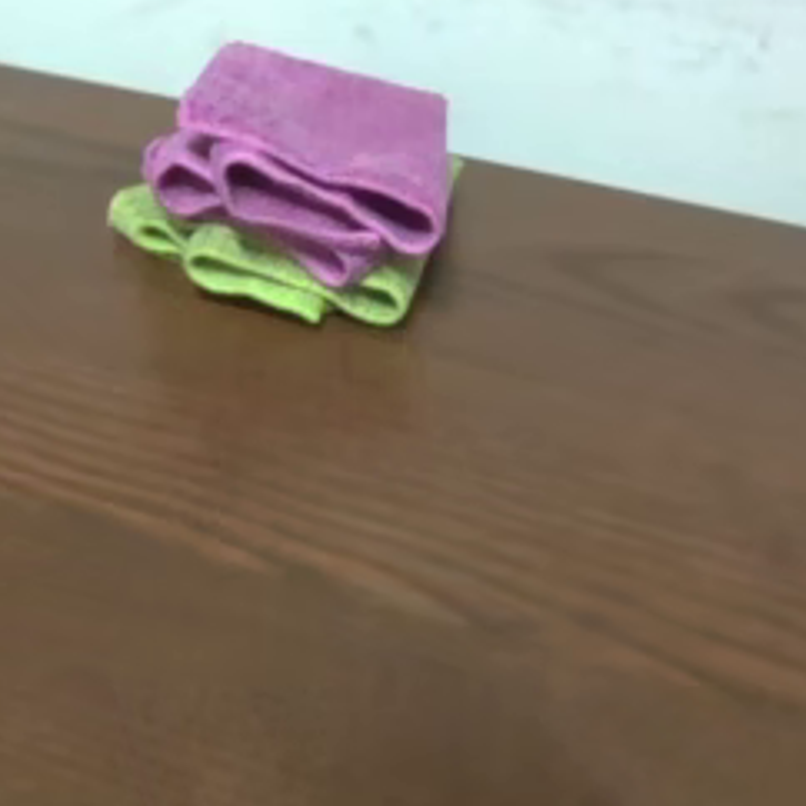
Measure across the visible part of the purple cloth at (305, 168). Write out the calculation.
True span: about 10.9 cm
Edges: (172, 133), (445, 206)
Apparent span = sqrt((445 - 172)^2 + (206 - 133)^2) = 283 px
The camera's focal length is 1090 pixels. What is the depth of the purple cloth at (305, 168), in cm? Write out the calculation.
Distance from the camera = focal length * true span / apparent span = 1090 * 10.9 / 283 = 42.0 cm
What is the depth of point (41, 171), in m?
0.55
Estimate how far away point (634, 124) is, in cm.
61.4
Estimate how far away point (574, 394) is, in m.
0.43
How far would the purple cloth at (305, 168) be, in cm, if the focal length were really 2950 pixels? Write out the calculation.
Distance from the camera = focal length * true span / apparent span = 2950 * 10.9 / 283 = 113.6 cm
